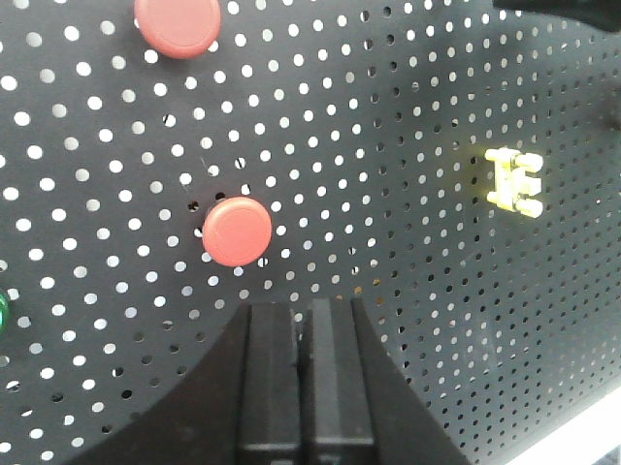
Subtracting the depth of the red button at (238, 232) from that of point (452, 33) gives 5.4 centimeters.
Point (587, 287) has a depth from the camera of 45.8 centimeters.
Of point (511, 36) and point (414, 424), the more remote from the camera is point (511, 36).
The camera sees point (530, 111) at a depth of 36.1 centimeters.
